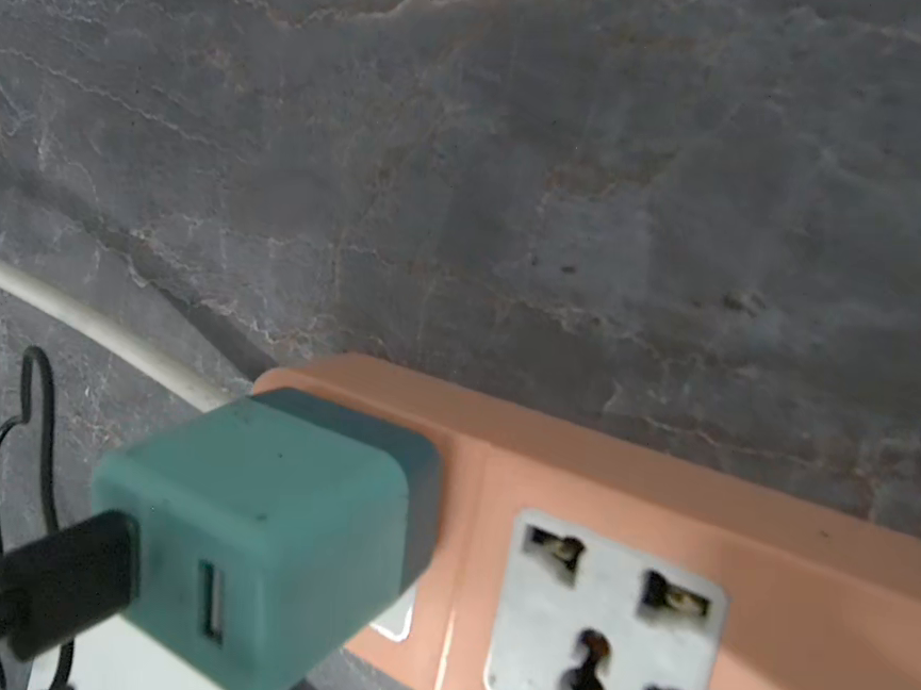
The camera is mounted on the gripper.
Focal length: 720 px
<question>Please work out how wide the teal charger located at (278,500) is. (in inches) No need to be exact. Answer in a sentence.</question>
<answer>Width-wise, the teal charger located at (278,500) comes in at 2 in.</answer>
